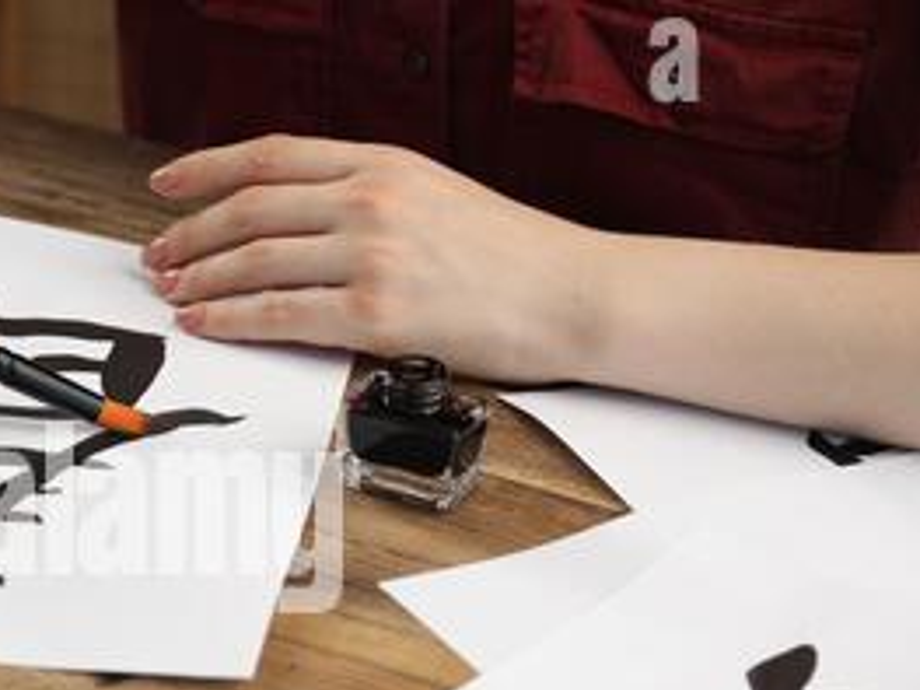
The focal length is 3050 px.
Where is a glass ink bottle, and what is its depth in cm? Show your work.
Position in the image: (414, 436)
Endpoints: (365, 373), (463, 499)
Size in pixels = sqrt((463 - 365)**2 + (499 - 373)**2) = 160 px
Actual size ~ 5.7 cm
Distance from the camera = focal length * actual size / size in pixels = 3050 * 5.7 / 160 = 108.7 cm
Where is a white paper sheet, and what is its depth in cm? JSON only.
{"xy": [50, 576], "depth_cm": 104.5}
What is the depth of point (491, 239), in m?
1.185
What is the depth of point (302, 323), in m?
1.176
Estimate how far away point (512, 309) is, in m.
1.164
